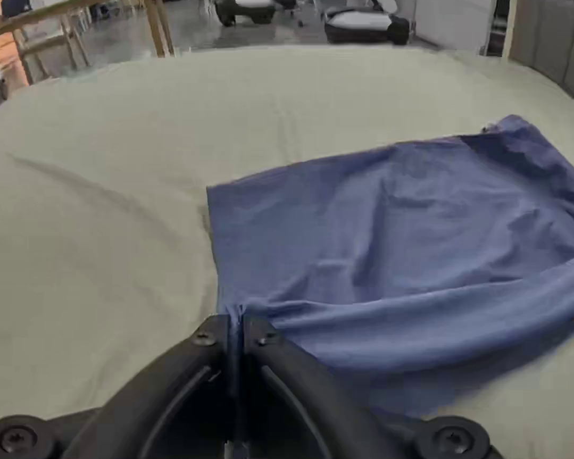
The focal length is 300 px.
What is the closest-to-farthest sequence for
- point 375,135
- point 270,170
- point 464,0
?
1. point 270,170
2. point 375,135
3. point 464,0

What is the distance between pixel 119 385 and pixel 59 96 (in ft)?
2.75

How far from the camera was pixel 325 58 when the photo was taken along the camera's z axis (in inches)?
30.60

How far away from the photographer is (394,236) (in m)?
0.27

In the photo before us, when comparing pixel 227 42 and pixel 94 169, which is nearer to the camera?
pixel 94 169

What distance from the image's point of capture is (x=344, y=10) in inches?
81.41

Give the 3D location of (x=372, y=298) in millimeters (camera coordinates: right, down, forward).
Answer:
(67, 55, 231)

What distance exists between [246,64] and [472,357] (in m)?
0.80

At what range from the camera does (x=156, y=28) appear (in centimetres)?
128.2

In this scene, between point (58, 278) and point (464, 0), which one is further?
point (464, 0)

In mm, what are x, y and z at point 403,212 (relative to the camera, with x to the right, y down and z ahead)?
(117, -14, 293)

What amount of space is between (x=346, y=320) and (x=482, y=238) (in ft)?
0.57

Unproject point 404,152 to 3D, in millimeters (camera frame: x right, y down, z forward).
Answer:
(170, -103, 404)

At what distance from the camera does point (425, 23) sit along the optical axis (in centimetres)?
246.7

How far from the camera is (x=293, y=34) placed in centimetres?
270.3

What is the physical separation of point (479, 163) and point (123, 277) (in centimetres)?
46.4

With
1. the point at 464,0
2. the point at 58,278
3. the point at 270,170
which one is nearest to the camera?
the point at 58,278

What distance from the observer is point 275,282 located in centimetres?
25.8

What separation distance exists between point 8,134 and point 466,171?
93.8 cm

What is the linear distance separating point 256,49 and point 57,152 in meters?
0.67

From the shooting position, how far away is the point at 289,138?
0.47 meters

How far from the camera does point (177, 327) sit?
248 mm

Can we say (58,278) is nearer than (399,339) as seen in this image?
No
